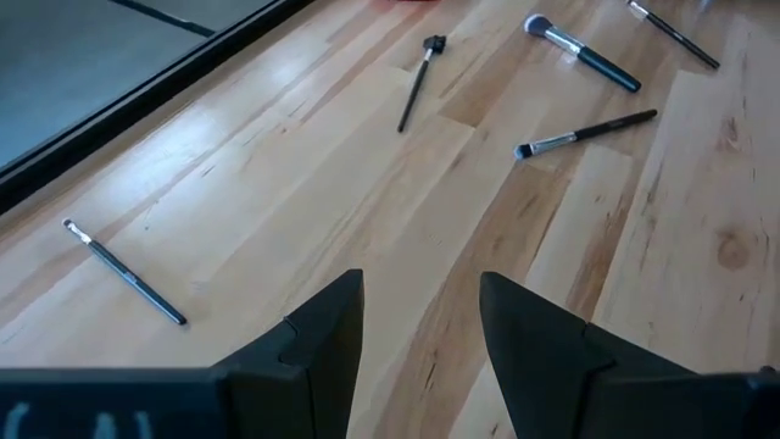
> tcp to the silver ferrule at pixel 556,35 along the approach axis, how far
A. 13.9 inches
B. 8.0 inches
A
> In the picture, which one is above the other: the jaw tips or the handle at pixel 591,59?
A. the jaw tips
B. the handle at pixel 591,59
B
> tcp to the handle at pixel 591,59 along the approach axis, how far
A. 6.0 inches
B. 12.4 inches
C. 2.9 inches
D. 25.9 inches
B
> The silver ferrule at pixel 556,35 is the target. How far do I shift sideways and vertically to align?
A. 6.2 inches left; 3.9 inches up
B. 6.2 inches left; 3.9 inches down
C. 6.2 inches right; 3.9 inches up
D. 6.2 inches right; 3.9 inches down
C
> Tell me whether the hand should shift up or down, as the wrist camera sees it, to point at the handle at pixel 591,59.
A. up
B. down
A
